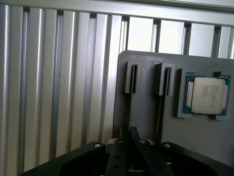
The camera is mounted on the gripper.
**please estimate depth for the ribbed aluminium desk at pixel column 54, row 80
[cm]**
Roughly 18.1 cm.

**Please tell me the depth of the processor at pixel column 207, row 94 as seen from the camera. [cm]**
Roughly 16.5 cm.

**Check whether the distance from the camera to the grey plastic holder at pixel column 145, row 99 is below 30 cm. Yes or no?**
Yes.

**Q: distance between the processor at pixel column 207, row 94 and the ribbed aluminium desk at pixel column 54, row 80? [cm]**
Roughly 18.4 cm.

**Estimate depth: the table at pixel column 54, row 91. [cm]**
Roughly 18.2 cm.

**How far back from the lens is the spot at pixel column 103, row 73? [cm]**
Roughly 18.2 cm.

**What's the z-distance of the spot at pixel column 159, row 50 from the camera? [cm]**
Roughly 18.1 cm.

